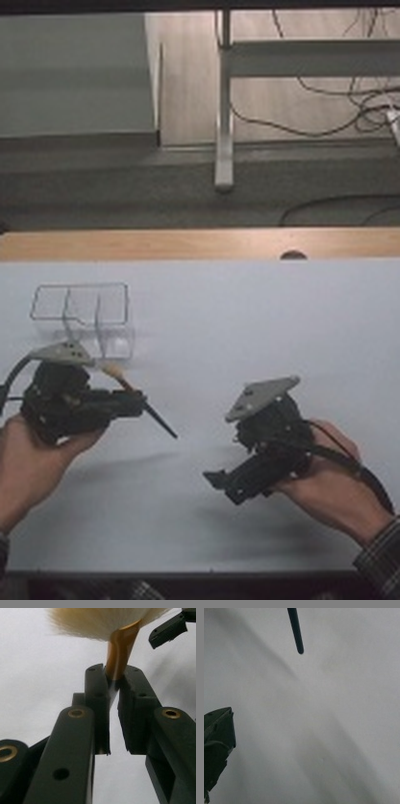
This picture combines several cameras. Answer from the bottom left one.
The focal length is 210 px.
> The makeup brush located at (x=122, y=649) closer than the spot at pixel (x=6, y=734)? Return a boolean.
True
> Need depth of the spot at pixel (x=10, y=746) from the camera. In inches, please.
It's 3in away.
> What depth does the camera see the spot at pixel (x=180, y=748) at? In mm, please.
That's 63mm.
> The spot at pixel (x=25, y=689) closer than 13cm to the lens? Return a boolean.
False
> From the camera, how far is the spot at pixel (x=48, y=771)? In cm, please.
About 6cm.
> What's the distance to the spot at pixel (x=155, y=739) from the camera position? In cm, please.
Somewhere near 8cm.
